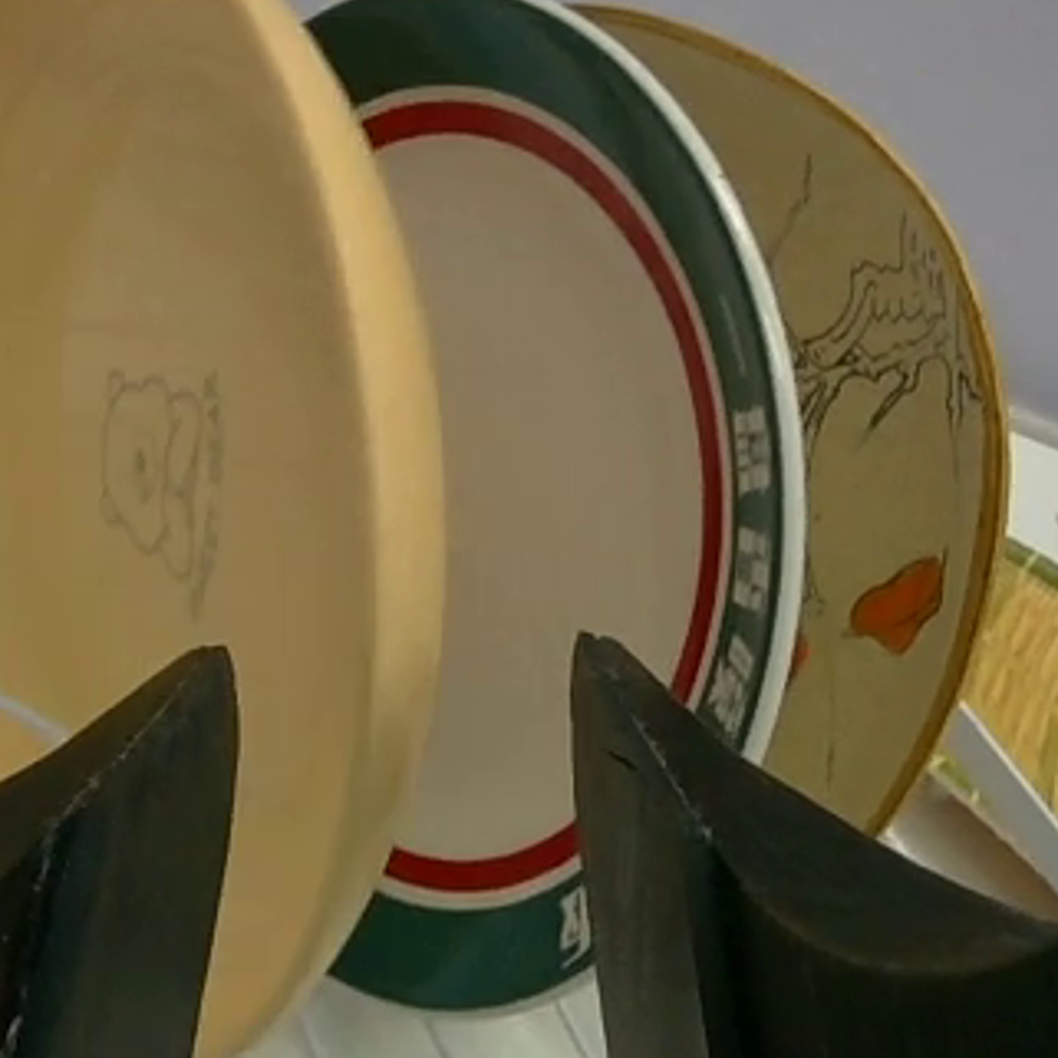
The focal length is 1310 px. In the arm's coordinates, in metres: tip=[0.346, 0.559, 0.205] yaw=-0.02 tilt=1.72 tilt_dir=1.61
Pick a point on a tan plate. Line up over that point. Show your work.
Tan plate: at (871, 275)
Going straight down, the gripper lands at: (394, 692)
Error right in the picture ≈ 0.079 m
Error up in the picture ≈ 0.103 m
Picture right, in the arm's axes = (cos(yaw), sin(yaw)) = (cos(-0.02), sin(-0.02)) = (1.000, -0.020)
Picture up, in the arm's axes = (-sin(yaw), cos(yaw)) = (0.020, 1.000)
Move = error right × picture right + error up × picture up = 0.079 × (1.000, -0.020) + 0.103 × (0.020, 1.000) = (0.081, 0.101) m
New position = tip + move = (0.346, 0.559) + (0.081, 0.101) = (0.427, 0.660) m
Length of the move = √(0.081² + 0.101²) = 0.129 m
Lined up to begin with (within 0.02 m)? 0.129 ≥ 0.02, so no
